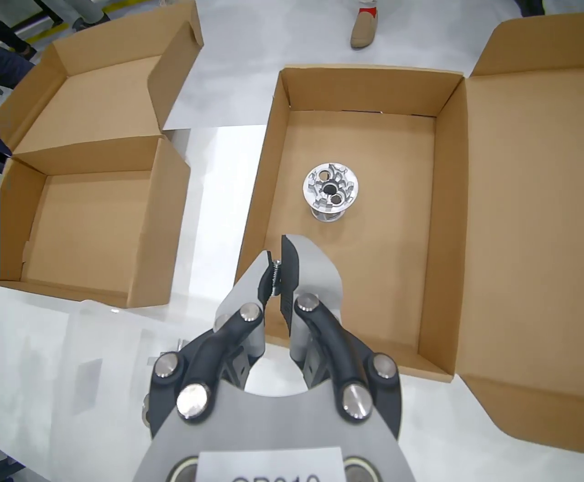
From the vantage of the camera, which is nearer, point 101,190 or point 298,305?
point 298,305

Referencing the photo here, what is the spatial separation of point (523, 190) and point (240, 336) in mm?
271

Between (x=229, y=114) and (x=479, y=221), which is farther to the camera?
(x=229, y=114)

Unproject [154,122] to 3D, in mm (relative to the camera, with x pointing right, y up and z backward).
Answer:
(-193, 166, -306)

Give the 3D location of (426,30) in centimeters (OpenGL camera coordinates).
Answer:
(68.1, 102.2, -98.6)

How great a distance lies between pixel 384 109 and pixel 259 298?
1.042 ft

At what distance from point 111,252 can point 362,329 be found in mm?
385

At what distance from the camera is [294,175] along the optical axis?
1.037 ft

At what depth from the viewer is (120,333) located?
25.6 centimetres

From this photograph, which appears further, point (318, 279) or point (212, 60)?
point (212, 60)

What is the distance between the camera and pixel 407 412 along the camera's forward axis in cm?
24.0

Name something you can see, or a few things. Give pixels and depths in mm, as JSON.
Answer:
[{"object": "small threaded screw", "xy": [275, 277], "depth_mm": 119}, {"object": "metal hub", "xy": [331, 189], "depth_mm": 247}]

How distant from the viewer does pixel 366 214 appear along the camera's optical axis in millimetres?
296

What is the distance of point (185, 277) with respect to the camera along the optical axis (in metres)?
0.30

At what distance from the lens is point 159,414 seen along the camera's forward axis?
0.192 ft

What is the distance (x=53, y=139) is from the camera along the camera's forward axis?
0.33 meters

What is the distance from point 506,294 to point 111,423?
19.61 inches

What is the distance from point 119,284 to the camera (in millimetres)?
321
